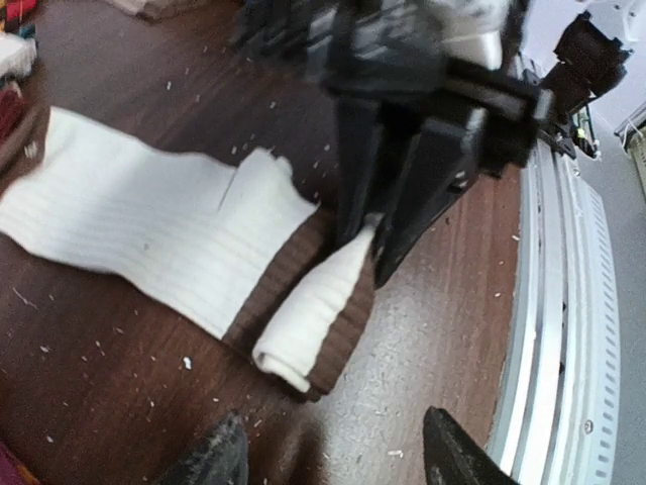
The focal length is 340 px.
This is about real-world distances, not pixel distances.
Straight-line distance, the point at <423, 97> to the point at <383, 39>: 7 cm.
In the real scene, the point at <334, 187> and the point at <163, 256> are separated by 10 cm, point to point.
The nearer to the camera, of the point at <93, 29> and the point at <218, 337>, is the point at <218, 337>.
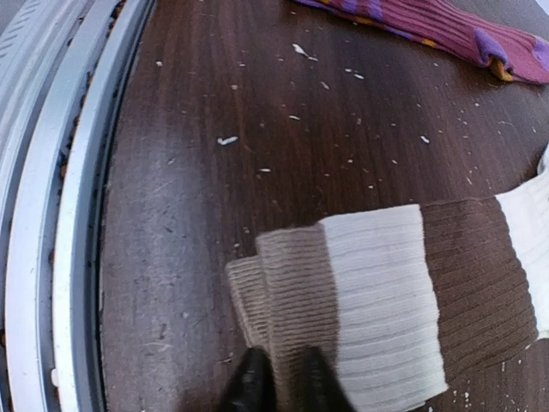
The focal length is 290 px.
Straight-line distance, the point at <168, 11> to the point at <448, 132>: 19 cm.
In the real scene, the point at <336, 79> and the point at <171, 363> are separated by 15 cm, point to point.
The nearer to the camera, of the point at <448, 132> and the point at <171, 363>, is the point at <171, 363>.
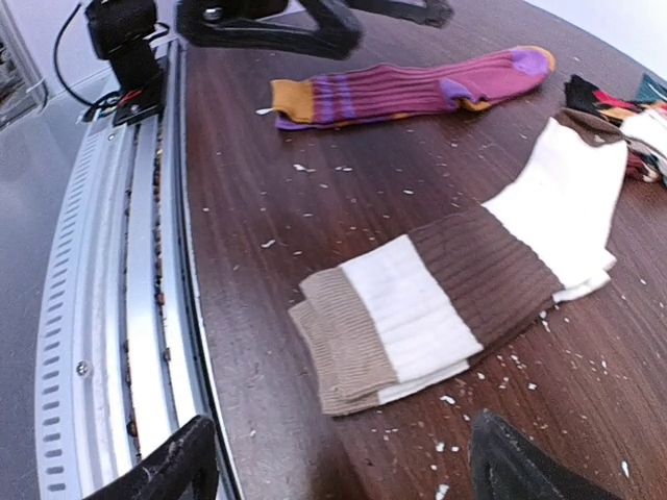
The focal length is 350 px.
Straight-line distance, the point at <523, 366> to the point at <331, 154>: 20 cm.
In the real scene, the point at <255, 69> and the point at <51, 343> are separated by 37 cm, point to point.
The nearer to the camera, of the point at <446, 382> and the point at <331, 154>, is the point at <446, 382>.
